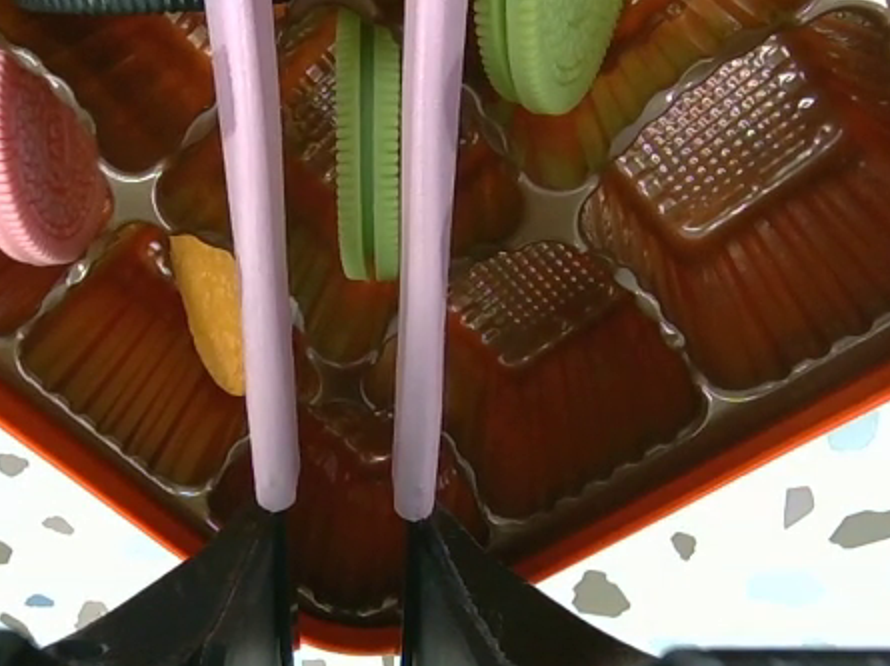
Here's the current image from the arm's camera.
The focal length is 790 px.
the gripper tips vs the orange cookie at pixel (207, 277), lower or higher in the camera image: Lower.
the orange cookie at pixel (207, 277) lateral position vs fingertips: Left 2.6 cm.
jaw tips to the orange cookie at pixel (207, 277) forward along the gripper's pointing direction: 3.0 cm.
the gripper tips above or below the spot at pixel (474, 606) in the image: Above.
